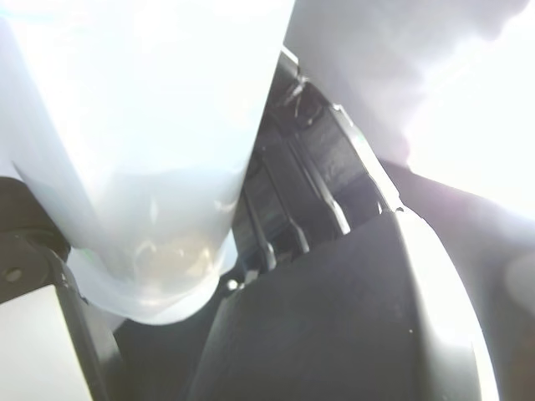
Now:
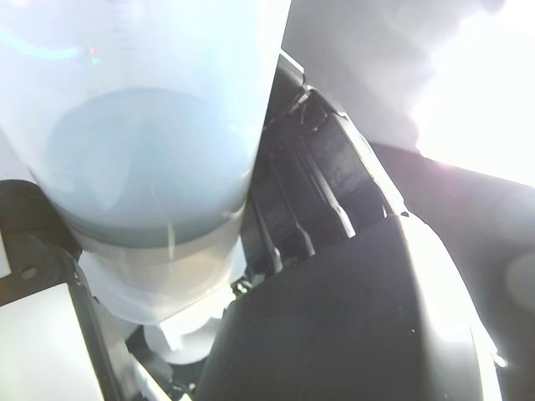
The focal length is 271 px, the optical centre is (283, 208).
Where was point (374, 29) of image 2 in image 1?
[373, 46]
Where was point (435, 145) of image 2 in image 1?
[424, 161]
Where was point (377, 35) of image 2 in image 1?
[375, 52]
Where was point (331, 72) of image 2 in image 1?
[328, 84]
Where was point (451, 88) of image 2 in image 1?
[444, 108]
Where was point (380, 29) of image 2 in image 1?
[379, 47]
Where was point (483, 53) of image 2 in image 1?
[476, 77]
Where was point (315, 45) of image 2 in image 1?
[313, 57]
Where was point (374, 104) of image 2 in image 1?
[368, 118]
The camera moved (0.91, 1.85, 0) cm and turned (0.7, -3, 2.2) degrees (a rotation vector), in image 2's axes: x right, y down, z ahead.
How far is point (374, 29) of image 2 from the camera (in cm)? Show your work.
Match in image 1: (373, 46)
Lens distortion: small
Corrected for the turn = (373, 46) rotated by (-0.7, 3, -2.2) degrees = (382, 44)
Parallax in y = 44 − 29 = 15 px
Pixels from centre = 44 − 208 = -164 px
Depth = (focal length × move down − pixels from centre × move ahead) ÷ parallax = (271 × 1.85 − (-164) × 0) ÷ 15 = (501.35 − 0) ÷ 15 = 501.35 ÷ 15 = 33.4 cm
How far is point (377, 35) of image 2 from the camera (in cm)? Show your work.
Match in image 1: (375, 52)
Lens distortion: small
Corrected for the turn = (375, 52) rotated by (-0.7, 3, -2.2) degrees = (384, 50)
Parallax in y = 50 − 35 = 15 px
Pixels from centre = 50 − 208 = -158 px
Depth = (focal length × move down − pixels from centre × move ahead) ÷ parallax = (271 × 1.85 − (-158) × 0) ÷ 15 = (501.35 − 0) ÷ 15 = 501.35 ÷ 15 = 33.4 cm
